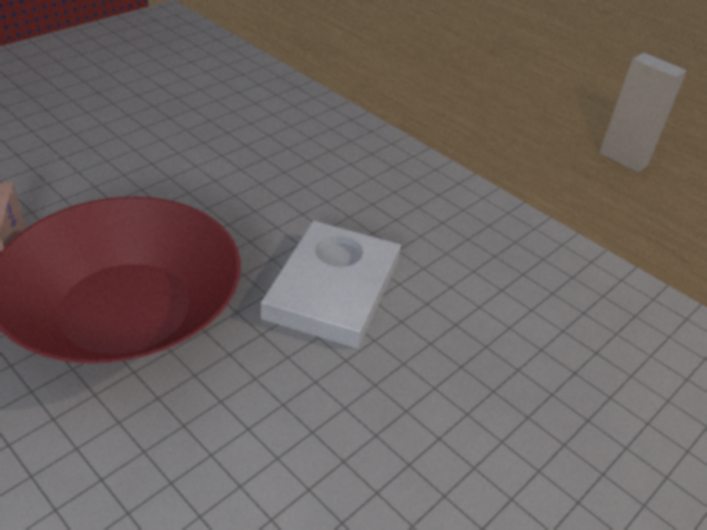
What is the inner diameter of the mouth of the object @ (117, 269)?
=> About 5.3 inches
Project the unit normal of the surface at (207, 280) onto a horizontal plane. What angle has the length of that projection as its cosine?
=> About 46 deg
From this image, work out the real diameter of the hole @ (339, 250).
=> About 1.2 inches
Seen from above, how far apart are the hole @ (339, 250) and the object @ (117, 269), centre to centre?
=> About 5.3 inches
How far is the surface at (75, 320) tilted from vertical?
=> About 90 deg
